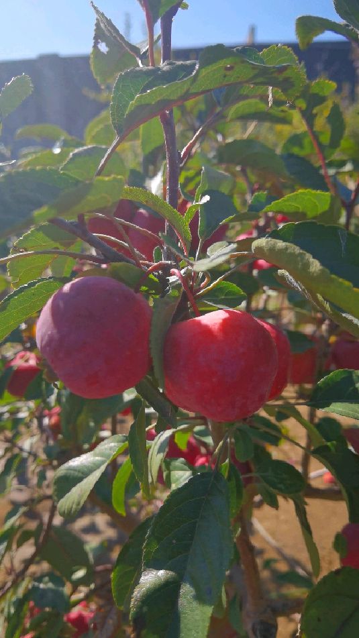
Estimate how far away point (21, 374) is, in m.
0.499
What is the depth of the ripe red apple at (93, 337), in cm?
18.4
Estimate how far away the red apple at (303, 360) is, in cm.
47.3
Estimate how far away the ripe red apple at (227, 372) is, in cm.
19.2
